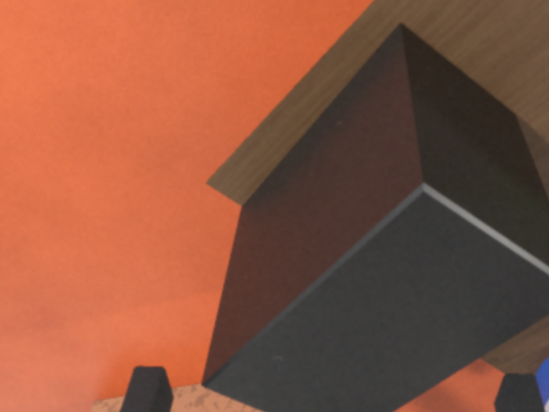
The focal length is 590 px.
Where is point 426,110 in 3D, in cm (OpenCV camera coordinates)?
(3.0, -1.9, 11.5)

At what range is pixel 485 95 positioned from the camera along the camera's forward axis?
148mm

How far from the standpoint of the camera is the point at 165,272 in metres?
0.21

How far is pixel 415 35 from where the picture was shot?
14.3 cm

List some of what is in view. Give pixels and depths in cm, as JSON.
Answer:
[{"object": "box", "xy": [387, 250], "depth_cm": 10.2}]

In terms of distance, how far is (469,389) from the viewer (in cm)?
24.0

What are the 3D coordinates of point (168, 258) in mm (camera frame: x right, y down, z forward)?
(-36, 18, 206)

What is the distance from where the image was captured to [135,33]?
0.15m

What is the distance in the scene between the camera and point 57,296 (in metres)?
0.23

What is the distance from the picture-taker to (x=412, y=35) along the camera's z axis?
14.2 cm

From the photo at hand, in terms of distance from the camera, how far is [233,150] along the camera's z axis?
0.572ft
